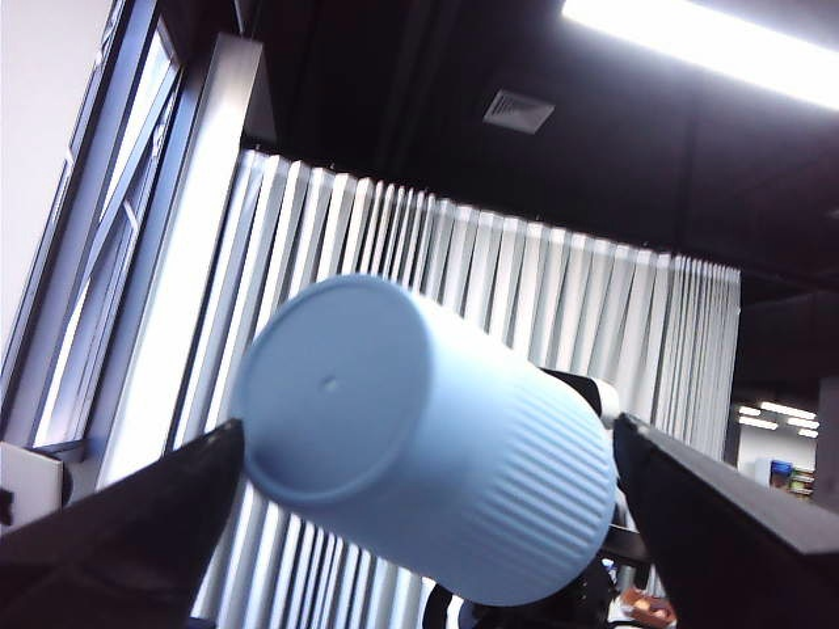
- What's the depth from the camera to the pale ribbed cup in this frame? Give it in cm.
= 11.7
